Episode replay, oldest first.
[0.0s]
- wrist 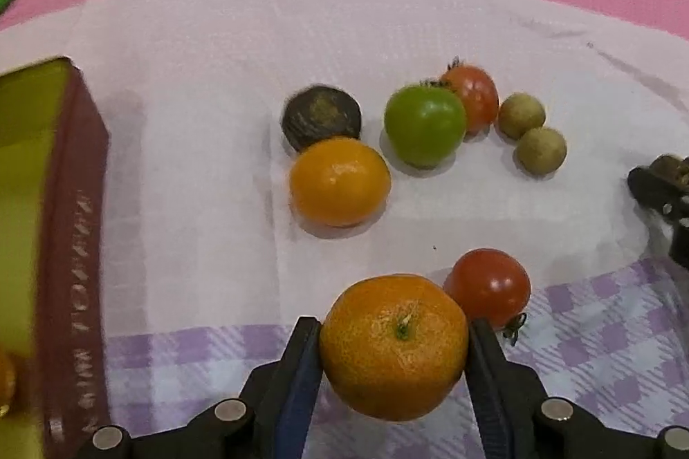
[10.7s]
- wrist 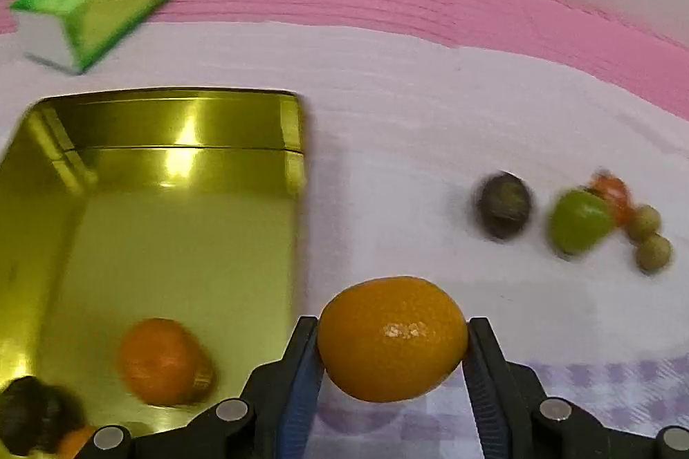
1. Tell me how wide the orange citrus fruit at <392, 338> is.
Approximately 3.9cm
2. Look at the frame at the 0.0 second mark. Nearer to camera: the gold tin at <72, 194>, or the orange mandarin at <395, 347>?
The orange mandarin
